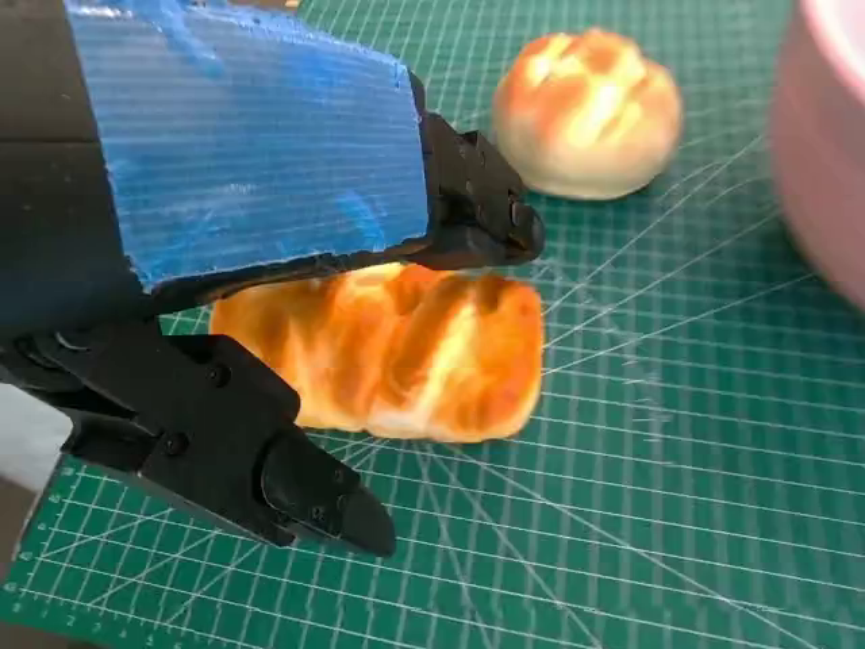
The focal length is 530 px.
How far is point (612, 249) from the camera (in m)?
0.22
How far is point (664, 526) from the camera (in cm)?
16.6
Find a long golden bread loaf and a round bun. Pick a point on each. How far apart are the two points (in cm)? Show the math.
Long golden bread loaf: at (393, 354), depth ≈ 15.7 cm
Round bun: at (588, 114), depth ≈ 20.0 cm
Gap across the image ≈ 11.4 cm
Depth gap = 20.0 - 15.7 = 4.3 cm
Straight-line distance = sqrt(gap across the image^2 + depth gap^2) = sqrt(11.4^2 + 4.3^2) = 12.2 cm
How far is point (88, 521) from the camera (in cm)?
18.2
